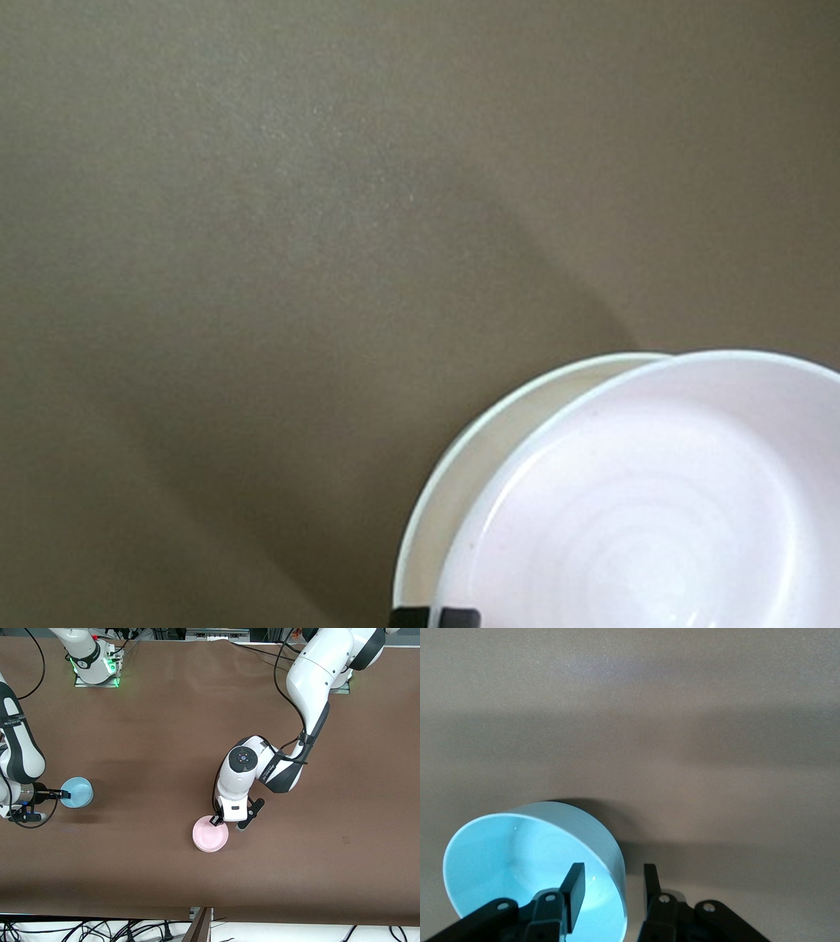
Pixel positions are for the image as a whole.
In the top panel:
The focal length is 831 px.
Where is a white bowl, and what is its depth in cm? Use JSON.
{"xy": [435, 513], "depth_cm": 22.5}
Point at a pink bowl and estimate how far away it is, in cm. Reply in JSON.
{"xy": [734, 593], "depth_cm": 20.4}
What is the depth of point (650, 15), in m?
0.24
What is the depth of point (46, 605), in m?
0.21
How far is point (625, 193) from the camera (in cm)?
24.2
